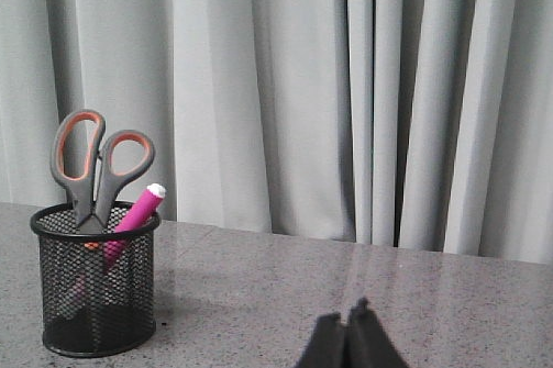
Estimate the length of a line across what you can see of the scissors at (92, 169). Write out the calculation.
Physical span ≈ 6.5 cm
Opposite edges: (54, 142), (120, 189)
Span in the image = √((120 - 54)² + (189 - 142)²) = 81 px
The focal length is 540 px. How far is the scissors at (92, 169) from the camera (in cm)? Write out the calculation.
Distance = focal length × physical span / span in the image = 540 × 6.5 / 81 = 43.3 cm
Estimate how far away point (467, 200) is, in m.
0.685
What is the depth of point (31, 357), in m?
0.394
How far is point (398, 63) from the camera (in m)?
0.652
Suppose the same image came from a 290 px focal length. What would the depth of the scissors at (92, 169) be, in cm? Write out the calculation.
Distance = focal length × physical span / span in the image = 290 × 6.5 / 81 = 23.3 cm
